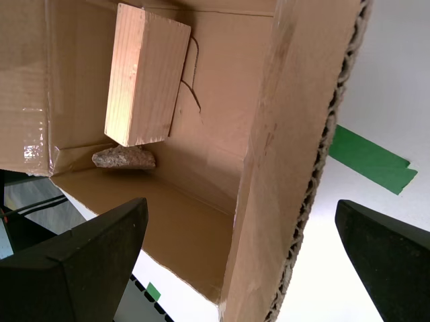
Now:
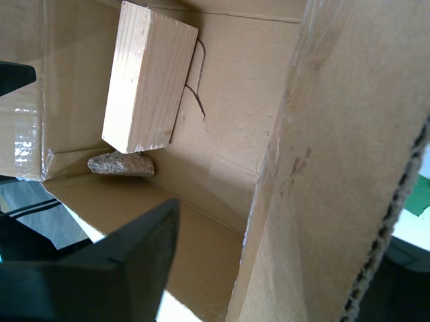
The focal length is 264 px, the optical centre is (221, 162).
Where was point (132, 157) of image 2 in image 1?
[134, 151]
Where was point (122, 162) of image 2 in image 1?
[124, 156]
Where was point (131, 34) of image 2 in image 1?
[128, 34]
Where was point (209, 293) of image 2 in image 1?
[208, 270]
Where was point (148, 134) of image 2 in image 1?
[147, 128]
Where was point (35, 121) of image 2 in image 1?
[42, 120]
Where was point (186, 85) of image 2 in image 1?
[182, 80]
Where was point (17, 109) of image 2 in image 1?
[24, 108]
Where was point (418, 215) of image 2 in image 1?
[397, 194]
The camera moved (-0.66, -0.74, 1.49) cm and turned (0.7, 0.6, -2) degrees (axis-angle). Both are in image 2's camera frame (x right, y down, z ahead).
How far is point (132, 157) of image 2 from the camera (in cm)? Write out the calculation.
Same point in image 1: (134, 151)
Lens distortion: small
With the camera's turn undone = (134, 151) rotated by (-0.7, -0.6, 2) degrees = (131, 151)
Shift in y = 151 - 157 = -6 px, too small to triangulate
Depth by eye ~ 29.0 cm
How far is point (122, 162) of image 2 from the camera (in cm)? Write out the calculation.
Same point in image 1: (124, 156)
Lens distortion: small
With the camera's turn undone = (124, 156) rotated by (-0.7, -0.6, 2) degrees = (121, 156)
Shift in y = 156 - 162 = -6 px, too small to triangulate
Depth by eye ~ 27.6 cm
